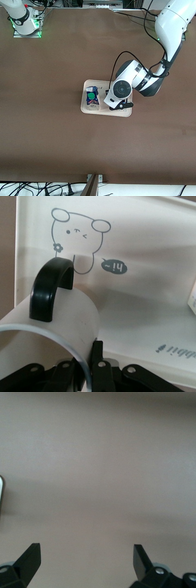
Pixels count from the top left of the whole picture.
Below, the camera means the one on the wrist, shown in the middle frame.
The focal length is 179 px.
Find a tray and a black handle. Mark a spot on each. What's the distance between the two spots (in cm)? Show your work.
Tray: pixel (152, 240), depth ≈ 17.8 cm
Black handle: pixel (51, 290), depth ≈ 11.7 cm
Difference in the image plane ≈ 9.6 cm
Depth difference = 17.8 − 11.7 = 6.1 cm
Distance = √(difference in the image plane² + depth difference²) = √(9.6² + 6.1²) = 11.4 cm
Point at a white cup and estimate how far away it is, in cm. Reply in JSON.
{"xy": [69, 314], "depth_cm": 14.2}
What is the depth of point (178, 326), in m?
0.22
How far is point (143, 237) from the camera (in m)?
0.18
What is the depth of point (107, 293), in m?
0.21
